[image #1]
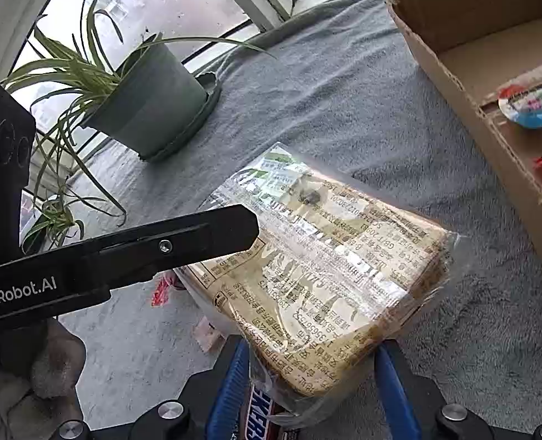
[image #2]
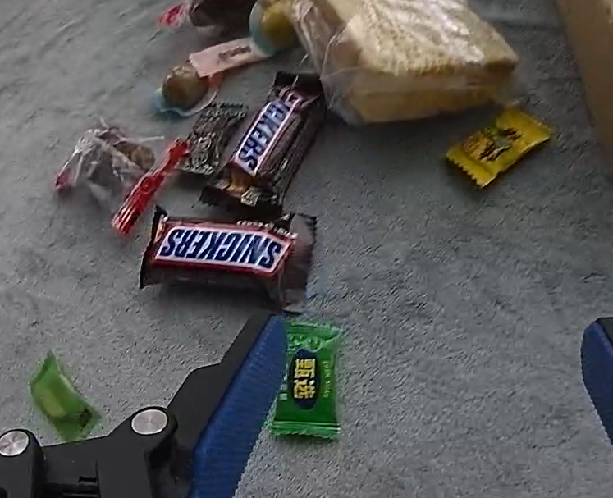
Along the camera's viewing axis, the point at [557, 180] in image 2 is 7.9 inches out.
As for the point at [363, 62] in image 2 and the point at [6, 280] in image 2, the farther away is the point at [6, 280] in image 2.
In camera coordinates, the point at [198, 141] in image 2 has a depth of 9.9 inches.
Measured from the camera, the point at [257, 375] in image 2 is 3.9 inches away.
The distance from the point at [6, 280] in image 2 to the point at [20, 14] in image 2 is 12.4 inches.
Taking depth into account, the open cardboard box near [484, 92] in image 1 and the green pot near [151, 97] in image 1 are 12.9 inches apart.
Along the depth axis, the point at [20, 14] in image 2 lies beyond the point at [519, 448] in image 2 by 10.0 inches.
